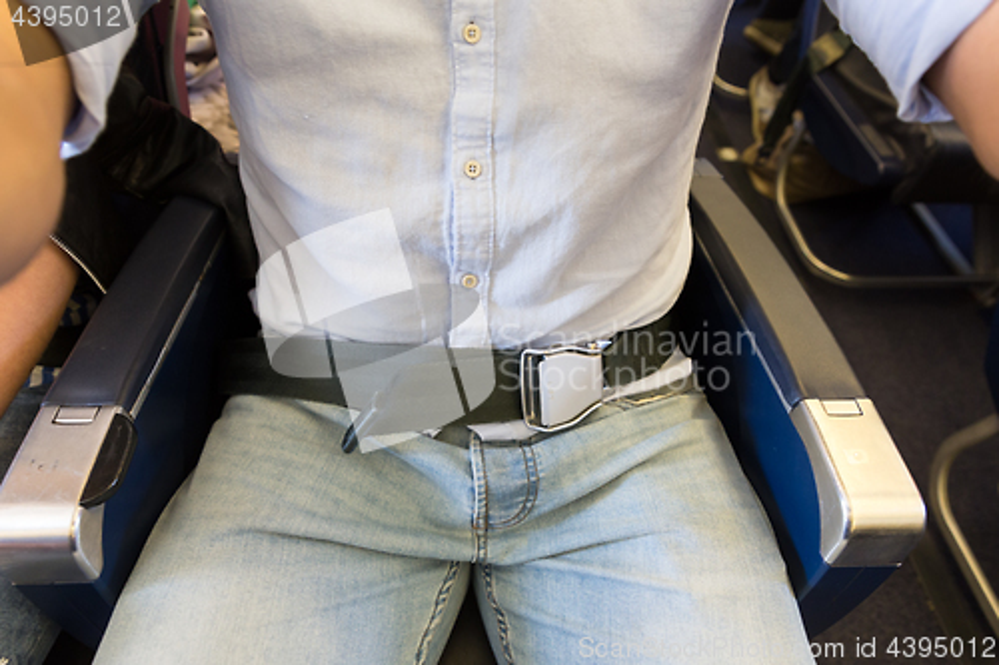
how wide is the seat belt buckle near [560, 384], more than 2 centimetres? yes
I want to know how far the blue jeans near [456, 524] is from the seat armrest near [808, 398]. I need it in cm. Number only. 23.8
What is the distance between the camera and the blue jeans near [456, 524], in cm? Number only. 52.1
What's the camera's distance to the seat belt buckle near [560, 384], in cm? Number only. 52.1
